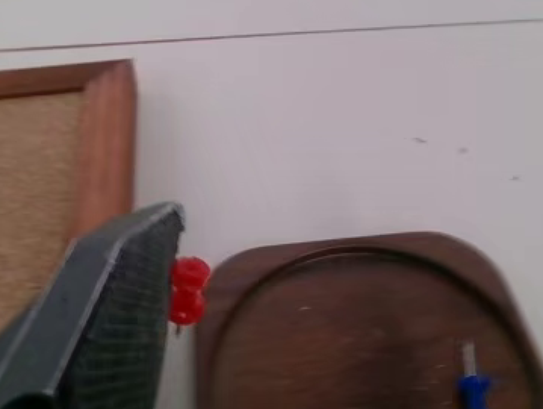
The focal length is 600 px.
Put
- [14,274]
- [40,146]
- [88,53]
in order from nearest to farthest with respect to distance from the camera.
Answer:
[14,274] < [40,146] < [88,53]

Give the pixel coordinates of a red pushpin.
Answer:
[188,291]

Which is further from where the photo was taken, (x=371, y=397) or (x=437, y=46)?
(x=437, y=46)

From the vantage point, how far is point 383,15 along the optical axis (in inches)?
11.69

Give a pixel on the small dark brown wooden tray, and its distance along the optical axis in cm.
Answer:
[381, 358], 16.3 cm

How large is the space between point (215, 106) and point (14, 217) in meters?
0.092

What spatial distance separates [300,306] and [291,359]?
1.7 cm

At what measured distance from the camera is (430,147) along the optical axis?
0.230 meters

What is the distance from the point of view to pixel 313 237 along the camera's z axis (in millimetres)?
199

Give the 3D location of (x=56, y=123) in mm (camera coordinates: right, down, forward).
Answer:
(-82, -31, 229)

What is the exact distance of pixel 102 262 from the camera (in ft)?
0.241

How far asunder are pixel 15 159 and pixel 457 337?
16.0 cm

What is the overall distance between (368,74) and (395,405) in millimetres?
155

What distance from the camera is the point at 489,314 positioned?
17.3 cm

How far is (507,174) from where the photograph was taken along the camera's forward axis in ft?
0.721

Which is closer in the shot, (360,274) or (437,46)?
(360,274)

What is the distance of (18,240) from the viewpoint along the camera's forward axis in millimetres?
187

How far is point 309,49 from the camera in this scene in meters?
0.276

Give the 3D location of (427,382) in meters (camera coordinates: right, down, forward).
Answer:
(0.041, 0.047, 0.158)
